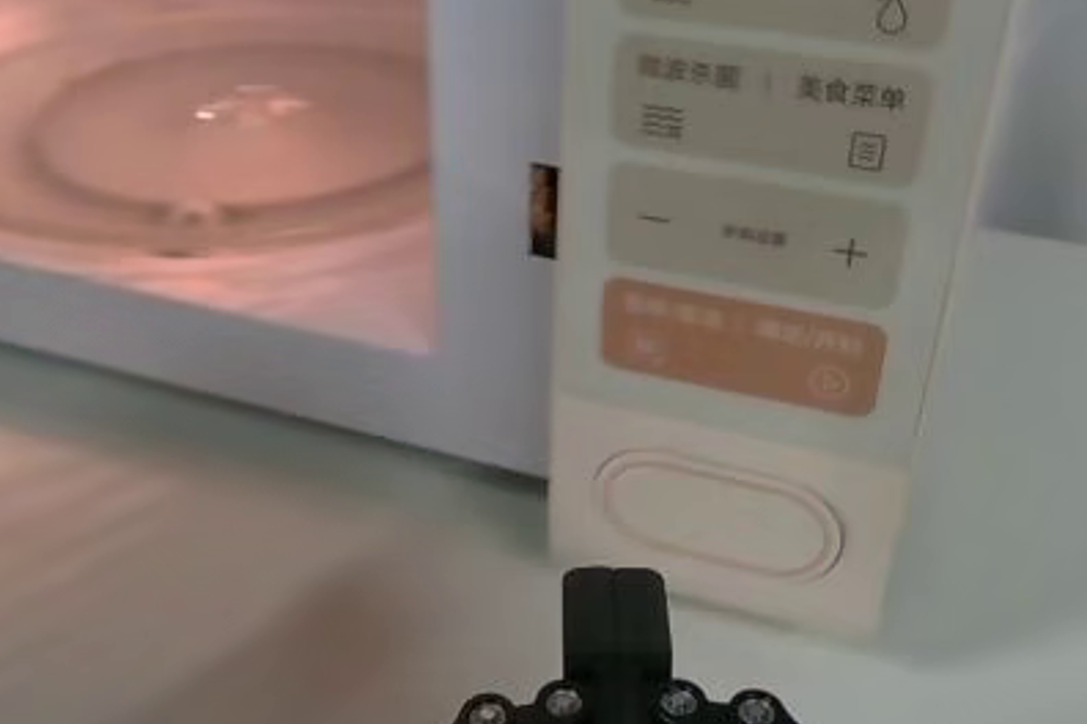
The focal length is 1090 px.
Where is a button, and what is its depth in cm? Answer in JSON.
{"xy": [684, 505], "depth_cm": 24.9}
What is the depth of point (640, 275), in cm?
22.5
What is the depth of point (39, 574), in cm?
27.9
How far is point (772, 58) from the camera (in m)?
0.20
